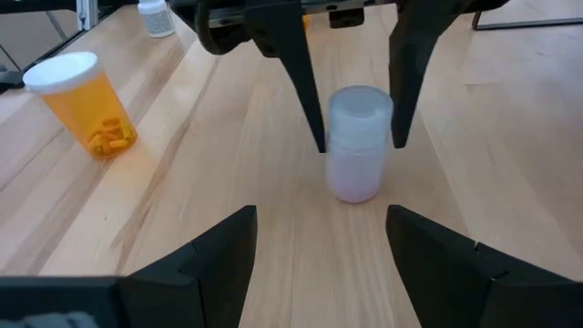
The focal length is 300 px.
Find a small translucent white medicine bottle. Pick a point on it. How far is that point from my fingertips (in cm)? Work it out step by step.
Where the fingertips would meet: at (322, 216), depth ≈ 10.9 cm
Small translucent white medicine bottle: at (356, 145), depth ≈ 14.7 cm
Forward = object depth - fingertip depth = 14.7 - 10.9 = 3.8 cm
Right of the fingertips ≈ 2.1 cm
Down from the fingertips ≈ -2.9 cm
Distance = √(forward² + right² + down²) = √(3.8² + 2.1² + (-2.9)²) = 5.2 cm
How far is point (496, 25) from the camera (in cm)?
33.0
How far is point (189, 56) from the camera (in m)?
0.344
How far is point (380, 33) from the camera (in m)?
0.344
